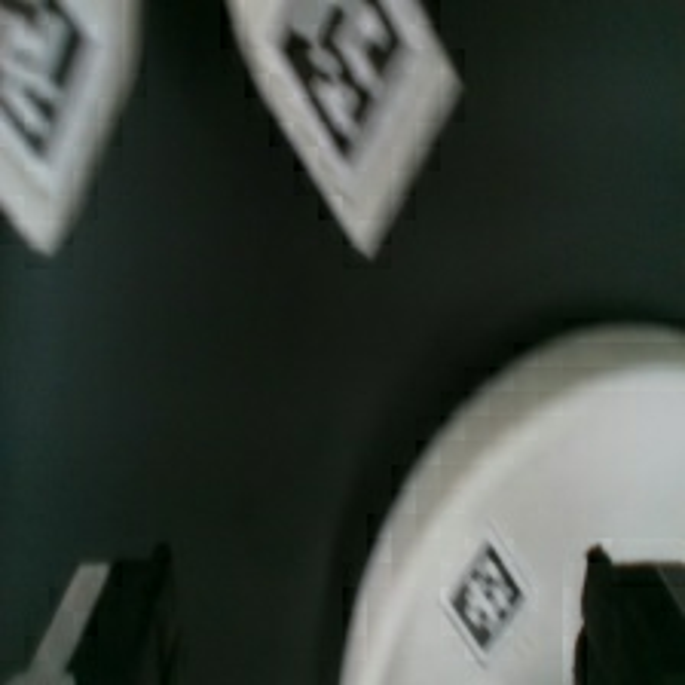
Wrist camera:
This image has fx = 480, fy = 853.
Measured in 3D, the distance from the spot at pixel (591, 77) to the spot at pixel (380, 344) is 8 cm.
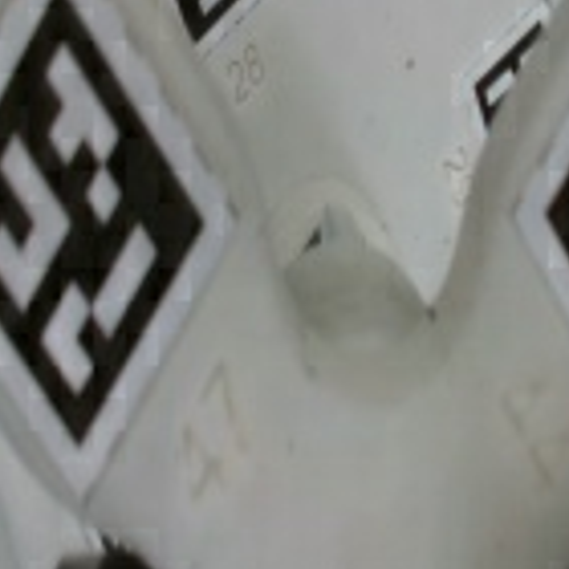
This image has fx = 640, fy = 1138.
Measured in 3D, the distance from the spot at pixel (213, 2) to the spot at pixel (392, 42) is 5 cm.
